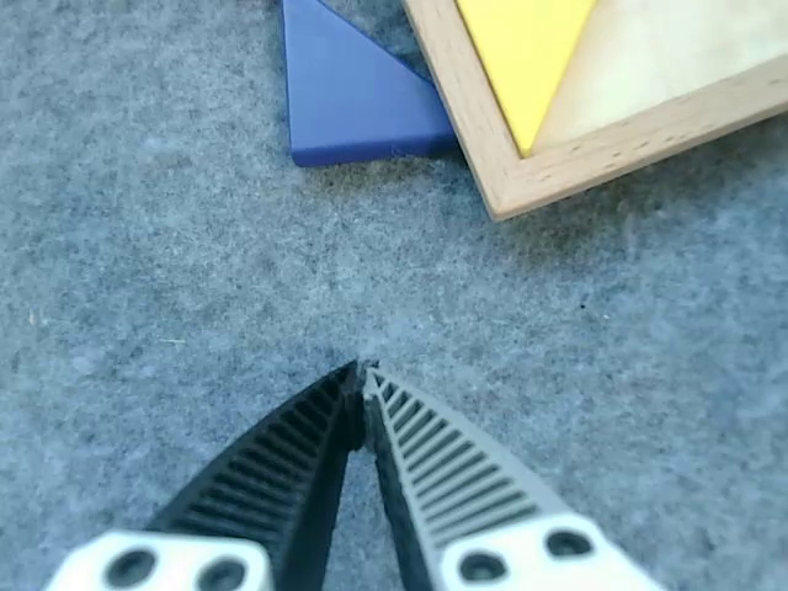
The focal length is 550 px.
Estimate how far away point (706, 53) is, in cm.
11.6
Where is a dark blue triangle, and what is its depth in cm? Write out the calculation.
Pixel: (352, 92)
Edge pixels: (286, 84), (420, 75)
Size in pixels = √((420 − 286)² + (84 − 75)²) = 134 px
Real size ≈ 3.2 cm
Depth = focal length × real size / size in pixels = 550 × 3.2 / 134 = 13.1 cm
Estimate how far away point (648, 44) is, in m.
0.117
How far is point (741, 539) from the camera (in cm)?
11.8
